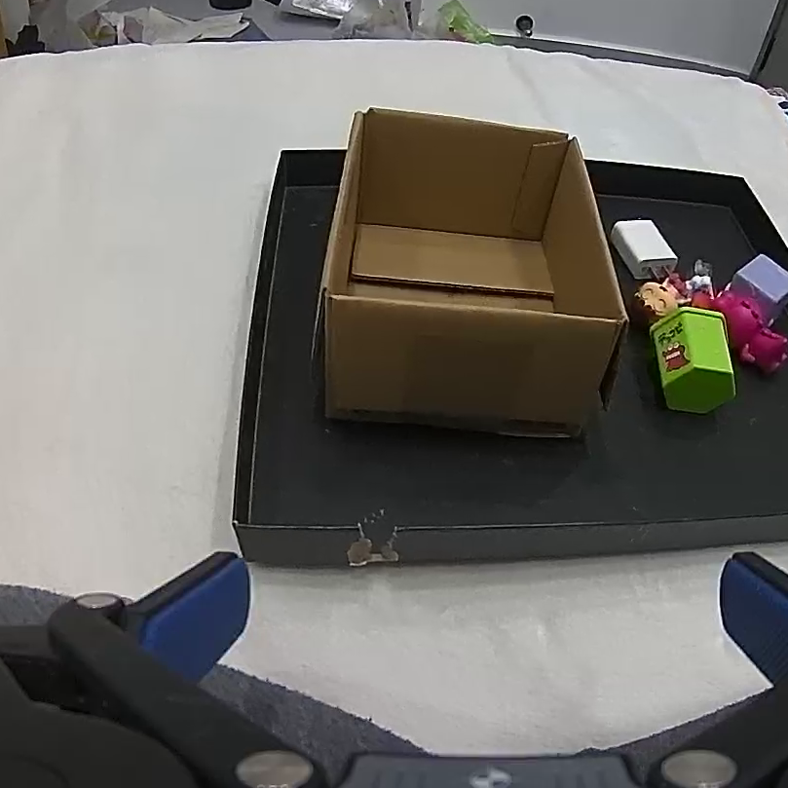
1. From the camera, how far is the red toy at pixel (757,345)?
19.3 inches
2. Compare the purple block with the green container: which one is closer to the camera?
The green container
